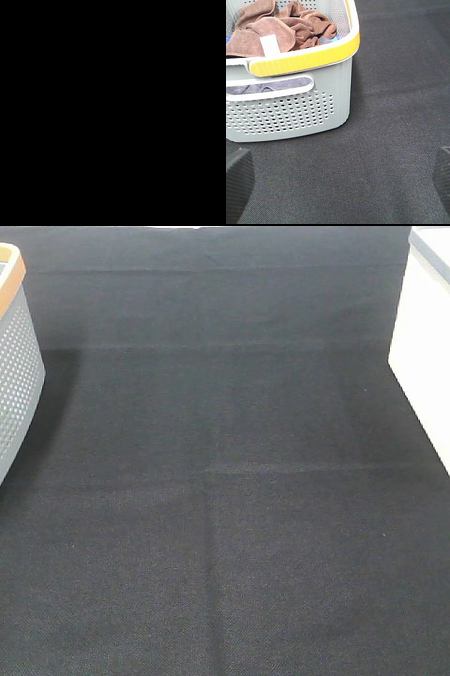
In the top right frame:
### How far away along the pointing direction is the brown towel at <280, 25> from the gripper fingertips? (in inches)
About 14.0 inches.

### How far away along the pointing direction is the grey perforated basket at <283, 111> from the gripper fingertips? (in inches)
About 9.1 inches.

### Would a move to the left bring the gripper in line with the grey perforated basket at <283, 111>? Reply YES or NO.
YES.

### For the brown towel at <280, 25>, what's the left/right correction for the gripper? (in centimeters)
Left: 11.0 centimeters.

